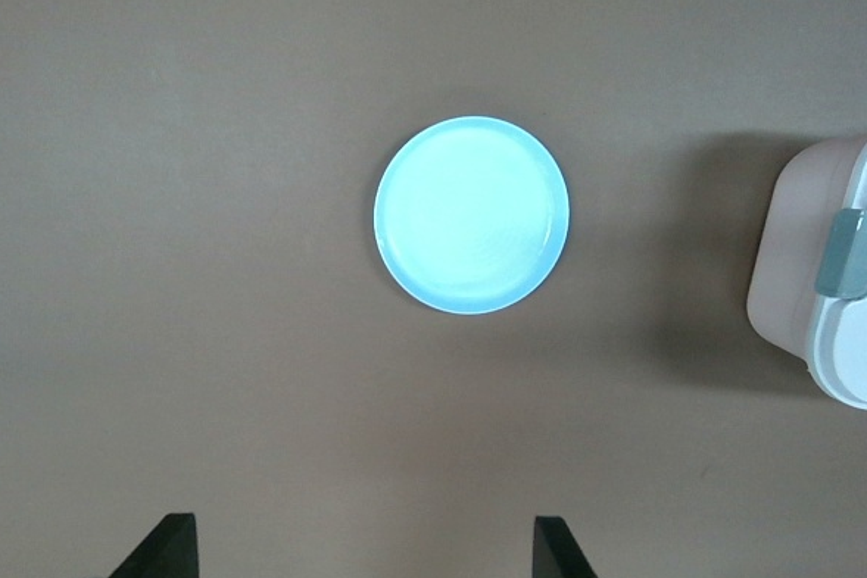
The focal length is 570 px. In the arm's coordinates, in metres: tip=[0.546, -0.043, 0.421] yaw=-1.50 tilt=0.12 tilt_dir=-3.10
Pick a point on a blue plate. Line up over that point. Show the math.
Blue plate: pixel (473, 200)
Spot straight below the gripper: (392, 306)
Offset right in the picture: about 0.081 m
Offset up in the picture: about 0.105 m
Picture right, in the arm's axes = (cos(yaw), sin(yaw)) = (cos(-1.50), sin(-1.50)) = (0.071, -0.997)
Picture up, in the arm's axes = (-sin(yaw), cos(yaw)) = (0.997, 0.071)
Move = offset right * picture right + offset up * picture up = 0.081 * (0.071, -0.997) + 0.105 * (0.997, 0.071) = (0.110, -0.073) m
New position = tip + move = (0.546, -0.043) + (0.110, -0.073) = (0.656, -0.116) m
Length of the move = sqrt(0.110^2 + (-0.073)^2) = 0.132 m
Lined up before moving (within 0.02 m)? 0.132 >= 0.02, so no
